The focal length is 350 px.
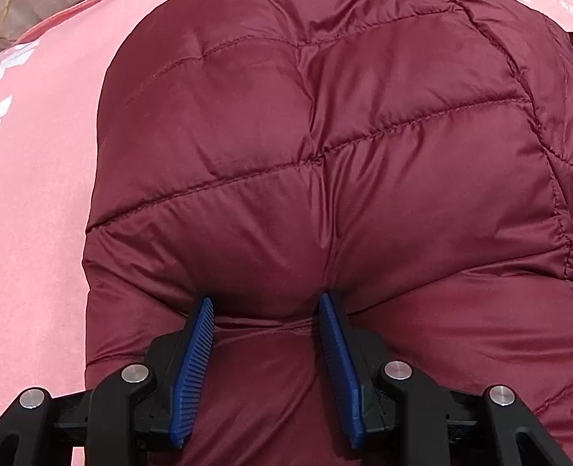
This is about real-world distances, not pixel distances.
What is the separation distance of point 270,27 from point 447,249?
0.347ft

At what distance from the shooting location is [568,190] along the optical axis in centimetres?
10.1

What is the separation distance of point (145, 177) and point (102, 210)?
0.075ft

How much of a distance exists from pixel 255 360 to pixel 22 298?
154 mm

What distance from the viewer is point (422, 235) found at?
104 mm

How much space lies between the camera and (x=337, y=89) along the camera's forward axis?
11.7 cm

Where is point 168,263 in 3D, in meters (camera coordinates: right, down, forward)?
(-0.040, 0.010, 0.114)

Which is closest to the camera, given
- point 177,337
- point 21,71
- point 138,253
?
point 177,337

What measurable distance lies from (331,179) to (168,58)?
0.270ft

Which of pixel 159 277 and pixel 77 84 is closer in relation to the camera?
pixel 159 277

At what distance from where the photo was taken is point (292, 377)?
105 mm

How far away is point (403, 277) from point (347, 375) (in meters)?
0.042

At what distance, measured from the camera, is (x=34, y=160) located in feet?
0.785

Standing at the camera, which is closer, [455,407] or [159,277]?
[455,407]

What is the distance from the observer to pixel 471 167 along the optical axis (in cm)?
10.1

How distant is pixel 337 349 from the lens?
0.089m

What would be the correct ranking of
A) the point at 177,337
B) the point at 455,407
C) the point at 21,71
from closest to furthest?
the point at 455,407, the point at 177,337, the point at 21,71

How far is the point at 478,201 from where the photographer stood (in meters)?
0.100

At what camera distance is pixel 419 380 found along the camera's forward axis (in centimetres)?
7.2

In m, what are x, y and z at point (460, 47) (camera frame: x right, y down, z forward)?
(0.067, -0.069, 0.110)

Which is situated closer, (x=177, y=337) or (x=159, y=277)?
(x=177, y=337)

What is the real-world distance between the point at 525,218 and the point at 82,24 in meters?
0.518

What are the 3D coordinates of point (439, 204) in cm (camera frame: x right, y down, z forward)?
(4.8, -0.8, 10.3)
